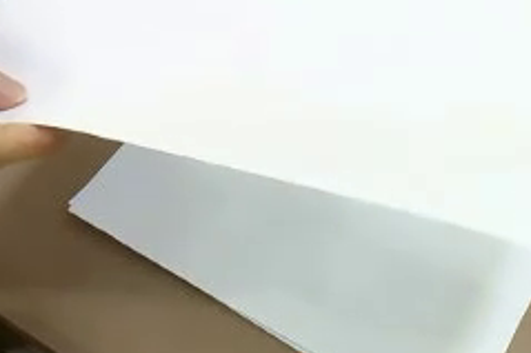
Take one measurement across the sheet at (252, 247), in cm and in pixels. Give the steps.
Actual size ≈ 30.2 cm
Edge pixels: (87, 184), (508, 346)
Size in the image = √((508 - 87)² + (346 - 184)²) = 451 px
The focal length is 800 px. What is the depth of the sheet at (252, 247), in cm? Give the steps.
Distance from the camera = focal length × actual size / size in the image = 800 × 30.2 / 451 = 53.6 cm
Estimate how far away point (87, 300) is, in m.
0.493
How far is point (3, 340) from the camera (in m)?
0.459
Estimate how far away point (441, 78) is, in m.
0.377
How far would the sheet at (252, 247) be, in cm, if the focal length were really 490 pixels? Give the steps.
Distance from the camera = focal length × actual size / size in the image = 490 × 30.2 / 451 = 32.8 cm
